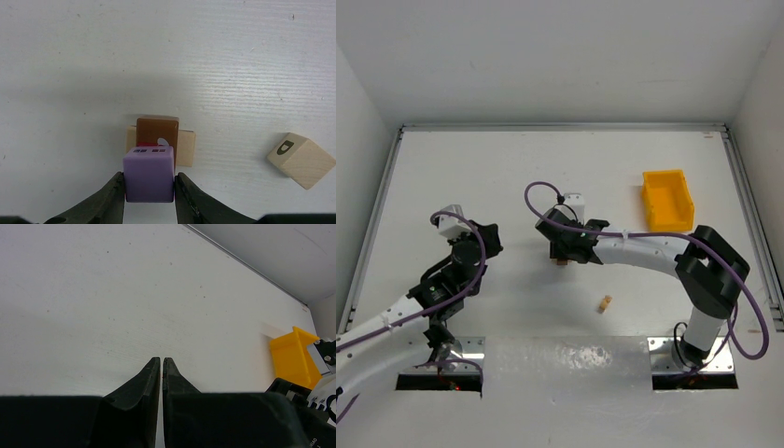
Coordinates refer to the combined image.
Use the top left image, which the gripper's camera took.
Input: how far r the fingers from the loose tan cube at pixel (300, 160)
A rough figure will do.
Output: 11 cm
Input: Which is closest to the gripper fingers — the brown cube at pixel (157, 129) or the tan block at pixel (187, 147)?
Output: The brown cube
